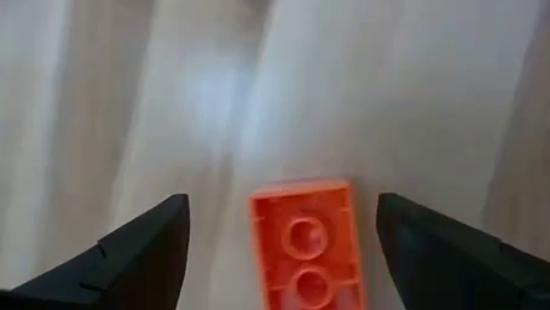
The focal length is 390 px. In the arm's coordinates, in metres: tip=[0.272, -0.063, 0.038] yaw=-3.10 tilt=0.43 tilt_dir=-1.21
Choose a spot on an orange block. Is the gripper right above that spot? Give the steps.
Orange block: at (310, 267)
Going straight down, the gripper lands at: (285, 207)
Error right in the image ~ 0.007 m
Error up in the image ~ -0.018 m
Image right, in the arm's axes = (cos(yaw), sin(yaw)) = (cos(-3.10), sin(-3.10)) = (-0.999, -0.042)
Image up, in the arm's axes = (-sin(yaw), cos(yaw)) = (0.042, -0.999)
Move = error right * image right + error up * image up = 0.007 * (-0.999, -0.042) + (-0.018) * (0.042, -0.999) = (-0.008, 0.018) m
Goal = tip + move = (0.272, -0.063) + (-0.008, 0.018) = (0.264, -0.045) m
Length of the move = sqrt((-0.008)**2 + 0.018**2) = 0.01970 m
Lined up (within 0.02 m)? 0.01970 < 0.02, so yes
